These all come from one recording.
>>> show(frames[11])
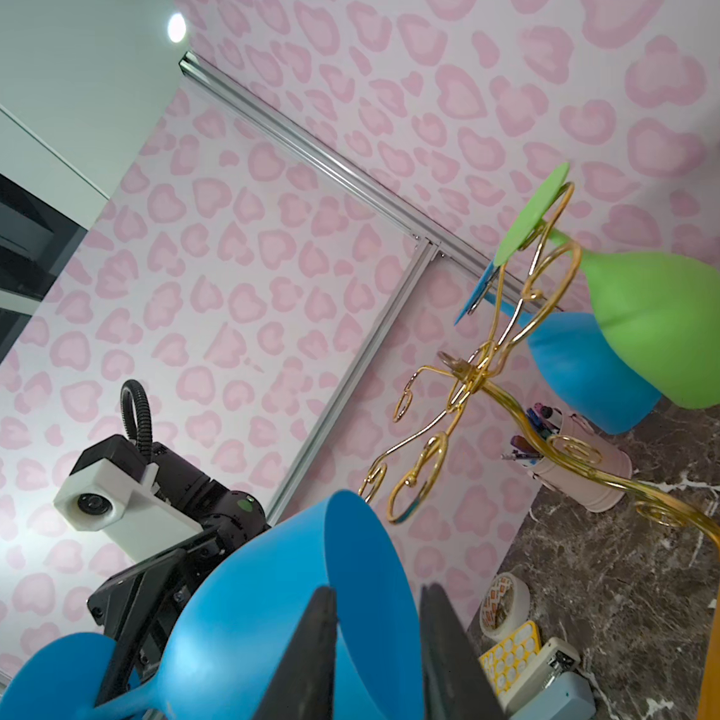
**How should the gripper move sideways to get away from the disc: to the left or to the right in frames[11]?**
right

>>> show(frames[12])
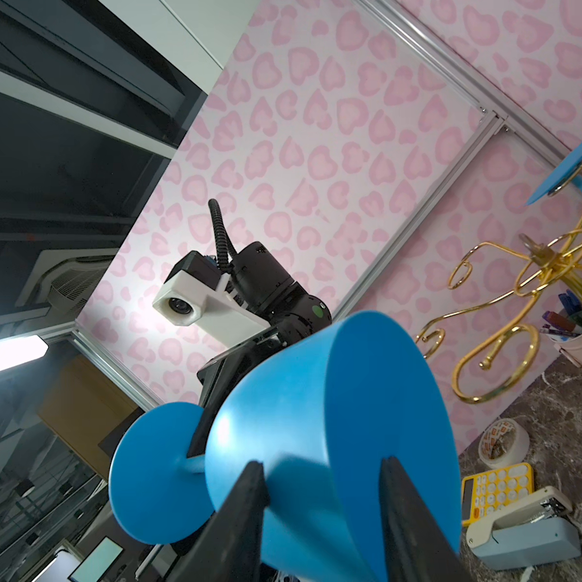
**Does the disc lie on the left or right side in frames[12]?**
left

